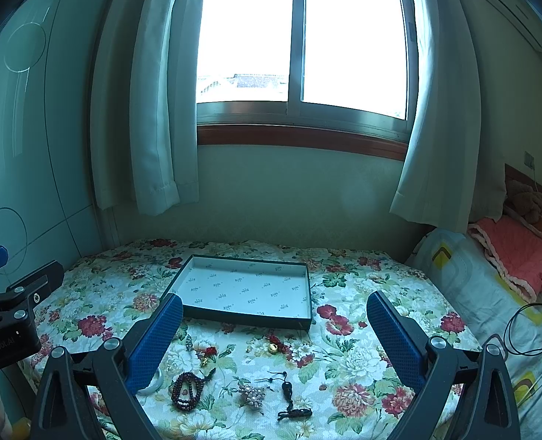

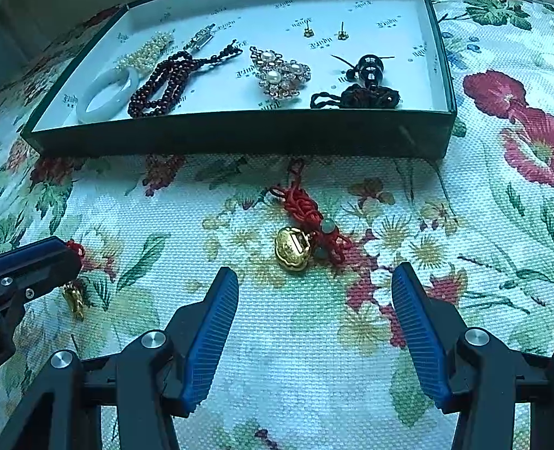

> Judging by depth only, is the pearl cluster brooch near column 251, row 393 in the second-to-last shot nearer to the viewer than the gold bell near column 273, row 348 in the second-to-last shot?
Yes.
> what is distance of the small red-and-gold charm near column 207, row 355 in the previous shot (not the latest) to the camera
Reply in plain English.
0.351 m from the camera.
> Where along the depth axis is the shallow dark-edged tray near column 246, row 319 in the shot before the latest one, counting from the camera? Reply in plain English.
0.426 m from the camera.
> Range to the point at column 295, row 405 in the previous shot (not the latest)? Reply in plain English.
Close to 0.266 m.
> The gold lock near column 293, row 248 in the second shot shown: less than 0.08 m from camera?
No.
